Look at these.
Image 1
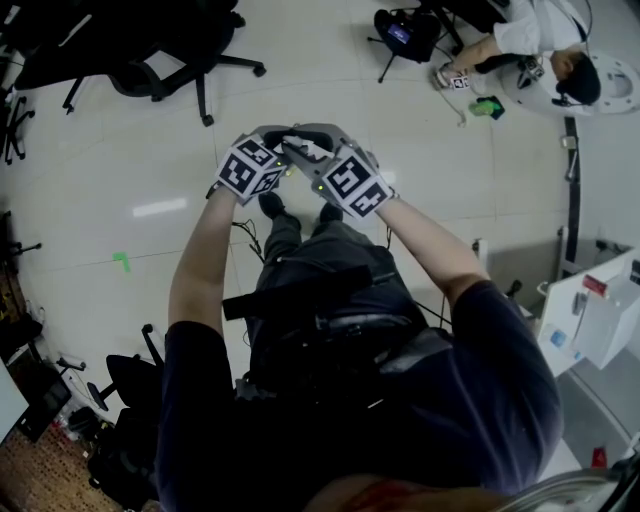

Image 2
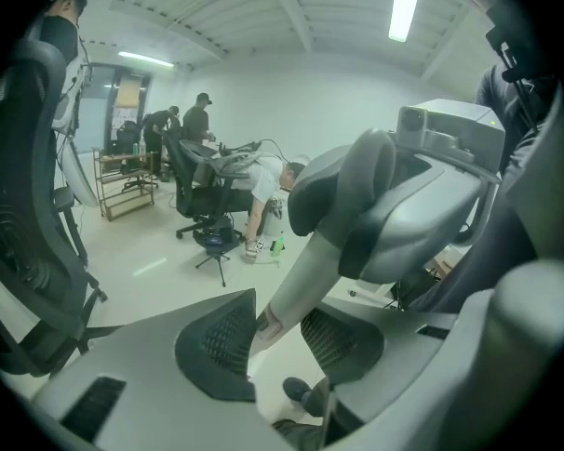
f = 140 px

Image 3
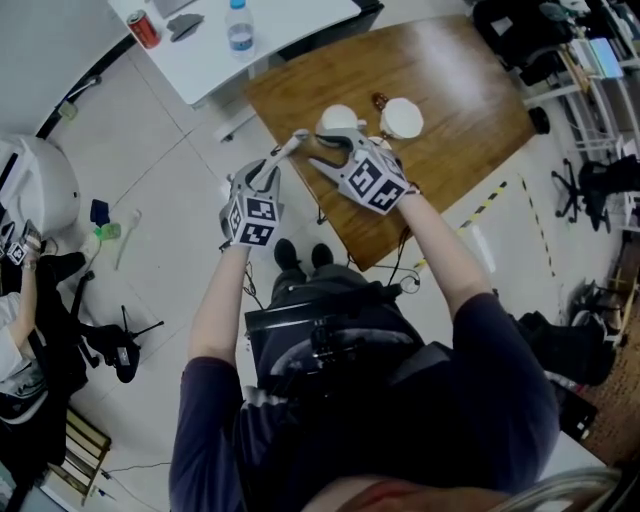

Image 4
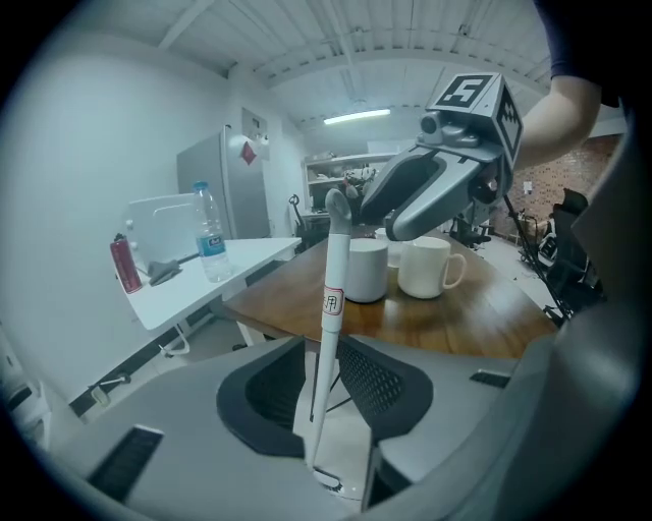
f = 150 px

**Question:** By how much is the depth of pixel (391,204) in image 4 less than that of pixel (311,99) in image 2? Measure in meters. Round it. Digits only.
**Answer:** 1.4

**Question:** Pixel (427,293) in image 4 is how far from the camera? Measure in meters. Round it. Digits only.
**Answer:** 0.2

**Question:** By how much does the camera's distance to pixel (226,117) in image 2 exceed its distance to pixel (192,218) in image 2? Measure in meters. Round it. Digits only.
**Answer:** 0.6

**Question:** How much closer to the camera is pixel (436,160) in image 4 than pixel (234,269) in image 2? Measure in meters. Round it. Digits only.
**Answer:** 1.0

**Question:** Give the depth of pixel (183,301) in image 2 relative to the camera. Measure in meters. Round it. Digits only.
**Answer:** 0.7

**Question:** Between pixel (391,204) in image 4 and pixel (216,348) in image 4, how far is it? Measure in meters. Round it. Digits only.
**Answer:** 1.4

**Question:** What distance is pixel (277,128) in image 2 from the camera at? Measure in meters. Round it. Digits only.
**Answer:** 1.9

